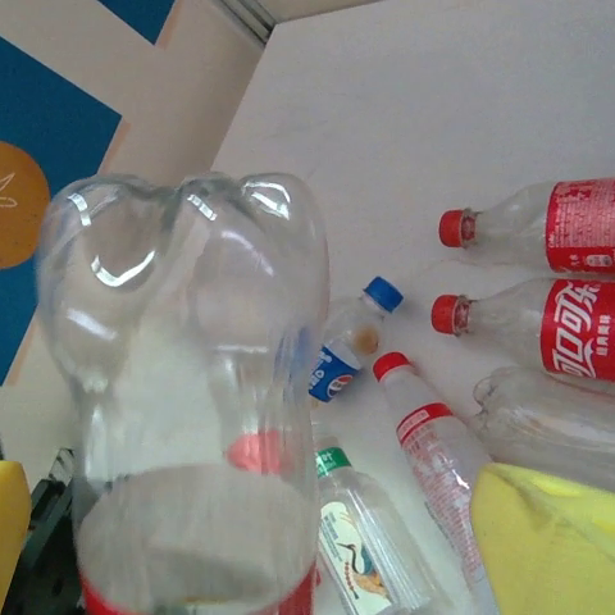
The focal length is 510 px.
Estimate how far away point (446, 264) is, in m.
0.43
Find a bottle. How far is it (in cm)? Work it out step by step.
Pixel: (446, 458)
Endpoints: (423, 491), (490, 462)
Span in the image = √((490 − 423)² + (491 − 462)²) = 73 px
Physical span ≈ 4.7 cm
Depth = focal length × physical span / span in the image = 510 × 4.7 / 73 = 32.8 cm
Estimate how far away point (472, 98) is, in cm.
46.6
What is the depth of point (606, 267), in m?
0.31
